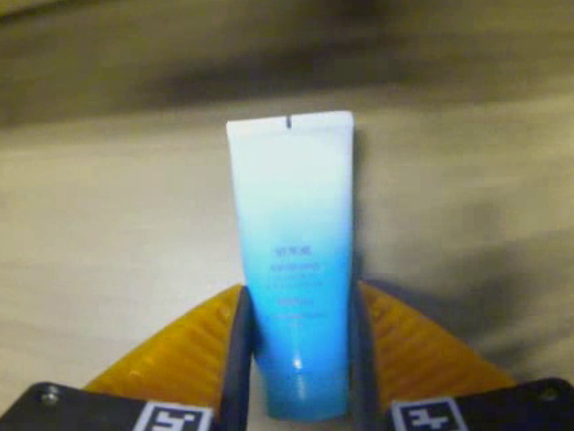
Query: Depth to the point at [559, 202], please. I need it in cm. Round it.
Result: 16 cm
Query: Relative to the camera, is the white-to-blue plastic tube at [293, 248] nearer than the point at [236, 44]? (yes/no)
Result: Yes
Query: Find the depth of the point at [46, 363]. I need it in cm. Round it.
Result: 17 cm
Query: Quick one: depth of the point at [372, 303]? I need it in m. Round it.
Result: 0.14 m
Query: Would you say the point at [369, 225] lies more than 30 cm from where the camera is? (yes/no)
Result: No
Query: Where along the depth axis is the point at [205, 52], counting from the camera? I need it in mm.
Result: 197 mm
